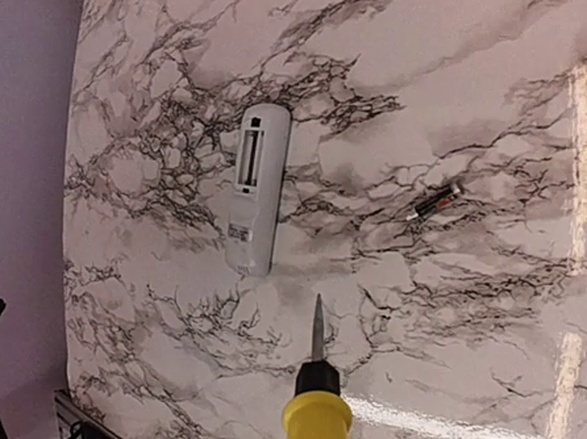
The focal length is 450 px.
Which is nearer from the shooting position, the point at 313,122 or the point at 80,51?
the point at 313,122

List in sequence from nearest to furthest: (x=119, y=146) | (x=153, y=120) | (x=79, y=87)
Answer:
(x=153, y=120)
(x=119, y=146)
(x=79, y=87)

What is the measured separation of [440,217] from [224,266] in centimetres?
20.7

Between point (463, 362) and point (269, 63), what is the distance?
289 mm

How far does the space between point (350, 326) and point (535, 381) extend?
0.457 ft

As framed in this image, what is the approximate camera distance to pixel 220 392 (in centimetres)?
41.5

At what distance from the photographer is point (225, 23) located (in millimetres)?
422

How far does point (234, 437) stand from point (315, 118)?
0.303 m

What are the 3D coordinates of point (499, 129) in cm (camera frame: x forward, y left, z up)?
(26.4, -13.0, 5.8)

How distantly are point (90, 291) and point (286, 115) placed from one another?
1.298 feet

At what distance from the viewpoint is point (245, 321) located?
15.51 inches

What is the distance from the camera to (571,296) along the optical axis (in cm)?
23.3

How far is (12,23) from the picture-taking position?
0.620 meters

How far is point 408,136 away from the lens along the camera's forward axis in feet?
0.995

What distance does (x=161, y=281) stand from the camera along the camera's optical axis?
1.553 feet

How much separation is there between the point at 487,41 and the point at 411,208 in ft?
0.414

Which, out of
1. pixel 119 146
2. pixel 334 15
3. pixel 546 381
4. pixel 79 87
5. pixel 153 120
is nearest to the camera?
pixel 546 381

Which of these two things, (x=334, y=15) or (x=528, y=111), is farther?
(x=334, y=15)

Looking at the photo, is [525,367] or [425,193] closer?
[525,367]

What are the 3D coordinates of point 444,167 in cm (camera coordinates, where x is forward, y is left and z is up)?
(28.7, -9.9, 3.5)

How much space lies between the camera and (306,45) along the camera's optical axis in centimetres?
35.9

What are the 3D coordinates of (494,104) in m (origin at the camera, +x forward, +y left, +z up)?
(0.266, -0.128, 0.075)

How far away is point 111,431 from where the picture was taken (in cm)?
56.1
